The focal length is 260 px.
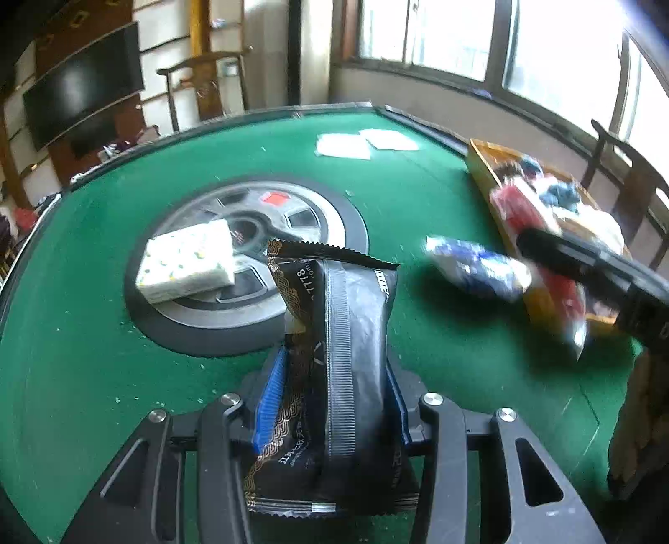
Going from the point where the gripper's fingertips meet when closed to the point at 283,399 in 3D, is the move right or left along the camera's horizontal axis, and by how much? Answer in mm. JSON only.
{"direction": "left", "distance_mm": 19}

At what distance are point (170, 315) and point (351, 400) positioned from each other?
14.2 cm

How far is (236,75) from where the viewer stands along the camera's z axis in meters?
1.437

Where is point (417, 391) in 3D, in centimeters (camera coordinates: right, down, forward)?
(3.0, 3.8, 8.1)

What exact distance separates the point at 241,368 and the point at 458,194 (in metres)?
0.298

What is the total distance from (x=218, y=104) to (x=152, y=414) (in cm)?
129.1

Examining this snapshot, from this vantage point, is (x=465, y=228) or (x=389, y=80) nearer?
(x=465, y=228)

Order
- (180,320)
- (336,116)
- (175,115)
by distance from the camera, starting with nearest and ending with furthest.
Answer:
(180,320) → (336,116) → (175,115)

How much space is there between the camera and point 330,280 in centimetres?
10.9

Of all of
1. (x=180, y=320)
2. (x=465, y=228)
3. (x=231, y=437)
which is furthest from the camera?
(x=465, y=228)

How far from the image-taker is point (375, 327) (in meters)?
0.098

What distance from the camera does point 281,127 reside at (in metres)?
0.427

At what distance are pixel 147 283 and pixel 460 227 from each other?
27.7 centimetres

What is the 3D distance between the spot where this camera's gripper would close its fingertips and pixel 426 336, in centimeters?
6.5

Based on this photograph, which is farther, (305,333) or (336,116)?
(336,116)

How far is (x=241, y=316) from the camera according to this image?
0.518ft

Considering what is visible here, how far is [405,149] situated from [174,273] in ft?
1.222

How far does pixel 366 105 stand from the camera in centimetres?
54.7

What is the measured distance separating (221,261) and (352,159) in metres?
0.246

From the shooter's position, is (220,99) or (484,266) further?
(220,99)

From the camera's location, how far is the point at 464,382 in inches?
5.24

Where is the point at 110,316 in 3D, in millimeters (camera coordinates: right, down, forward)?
(-178, 26, 150)

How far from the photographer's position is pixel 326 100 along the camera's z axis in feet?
5.406

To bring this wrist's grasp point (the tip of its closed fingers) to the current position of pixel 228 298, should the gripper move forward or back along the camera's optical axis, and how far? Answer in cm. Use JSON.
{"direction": "forward", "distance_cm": 3.6}

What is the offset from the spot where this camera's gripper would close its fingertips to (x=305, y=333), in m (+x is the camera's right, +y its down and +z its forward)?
(-0.011, -0.012, -0.017)

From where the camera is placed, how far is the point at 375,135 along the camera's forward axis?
1.295 ft

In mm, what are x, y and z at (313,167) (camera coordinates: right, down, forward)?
(-23, -146, 301)
